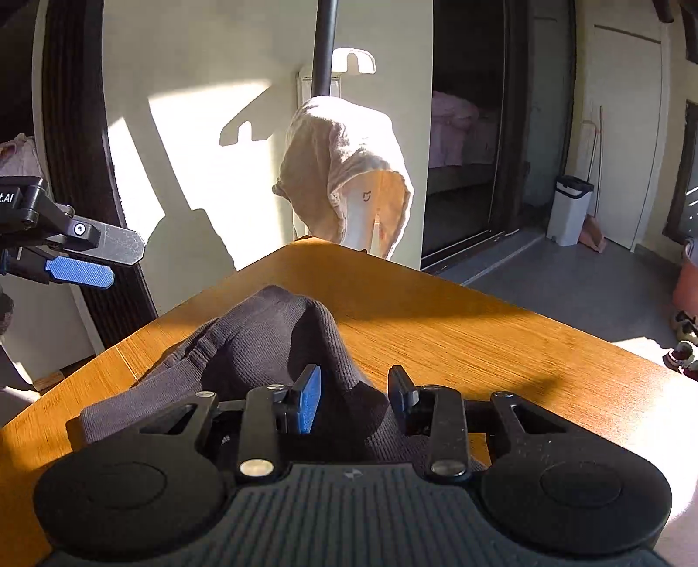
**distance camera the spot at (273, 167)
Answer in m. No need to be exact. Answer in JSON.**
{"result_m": 0.59}

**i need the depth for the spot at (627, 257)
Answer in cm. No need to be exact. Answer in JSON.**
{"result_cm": 153}

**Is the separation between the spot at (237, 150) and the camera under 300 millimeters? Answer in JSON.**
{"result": false}

